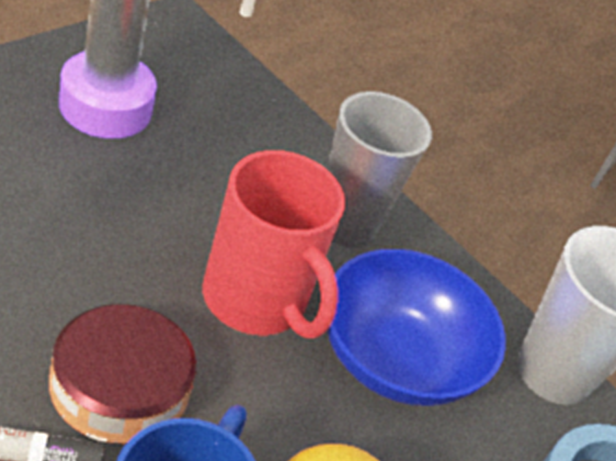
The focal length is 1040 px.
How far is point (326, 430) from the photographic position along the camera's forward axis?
0.66 m

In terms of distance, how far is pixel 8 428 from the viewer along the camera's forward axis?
1.946ft

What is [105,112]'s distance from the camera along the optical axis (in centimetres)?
77.6

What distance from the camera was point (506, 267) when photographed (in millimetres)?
2149

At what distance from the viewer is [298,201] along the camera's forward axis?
706 millimetres

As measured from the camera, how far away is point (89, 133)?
2.596 ft

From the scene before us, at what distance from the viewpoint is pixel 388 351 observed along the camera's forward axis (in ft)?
2.35

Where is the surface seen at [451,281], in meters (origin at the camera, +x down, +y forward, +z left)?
(0.037, 0.737, -0.102)

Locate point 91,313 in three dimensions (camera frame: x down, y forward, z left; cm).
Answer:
(5.1, 63.9, 13.2)

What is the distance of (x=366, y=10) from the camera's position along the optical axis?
8.784ft

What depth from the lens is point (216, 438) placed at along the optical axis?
554 millimetres
